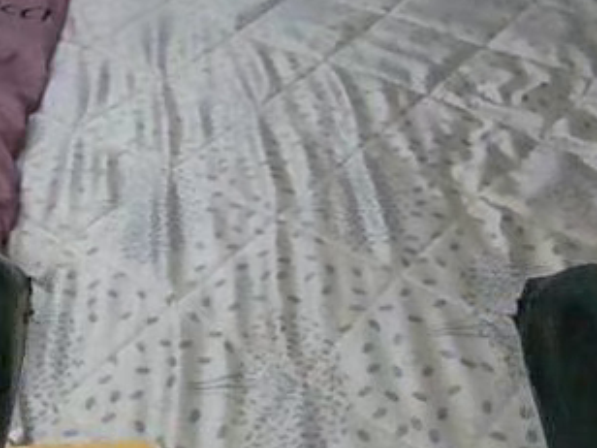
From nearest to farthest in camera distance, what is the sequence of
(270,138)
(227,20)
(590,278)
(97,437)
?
(590,278) → (97,437) → (270,138) → (227,20)

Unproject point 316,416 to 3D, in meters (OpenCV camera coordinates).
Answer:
(0.010, 0.104, 0.424)

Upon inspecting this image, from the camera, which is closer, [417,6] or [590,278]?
[590,278]

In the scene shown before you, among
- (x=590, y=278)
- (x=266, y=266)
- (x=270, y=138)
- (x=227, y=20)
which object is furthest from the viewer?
(x=227, y=20)

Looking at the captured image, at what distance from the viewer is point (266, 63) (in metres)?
0.681

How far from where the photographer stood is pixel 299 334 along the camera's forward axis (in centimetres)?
46.4

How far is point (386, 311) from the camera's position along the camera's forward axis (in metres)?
0.477

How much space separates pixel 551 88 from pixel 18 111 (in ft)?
1.386

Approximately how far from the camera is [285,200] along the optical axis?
550mm

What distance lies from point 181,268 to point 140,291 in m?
0.031

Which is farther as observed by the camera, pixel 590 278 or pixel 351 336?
pixel 351 336

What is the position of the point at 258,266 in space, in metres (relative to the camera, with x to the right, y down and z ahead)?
(-0.026, 0.028, 0.503)

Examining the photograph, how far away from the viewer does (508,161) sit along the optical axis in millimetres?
586

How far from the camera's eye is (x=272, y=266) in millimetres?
503

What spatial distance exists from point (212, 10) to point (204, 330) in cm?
39.1

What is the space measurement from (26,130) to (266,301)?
25.6 centimetres

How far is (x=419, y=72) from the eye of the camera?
0.671 metres

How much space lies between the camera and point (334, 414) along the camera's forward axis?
42.5 centimetres

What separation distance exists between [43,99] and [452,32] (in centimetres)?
36.1

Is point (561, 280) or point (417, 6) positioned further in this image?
point (417, 6)

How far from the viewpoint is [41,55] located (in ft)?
2.219

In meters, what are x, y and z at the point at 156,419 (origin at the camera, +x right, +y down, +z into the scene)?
(-0.077, 0.107, 0.418)

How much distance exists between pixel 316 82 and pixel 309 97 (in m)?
0.024
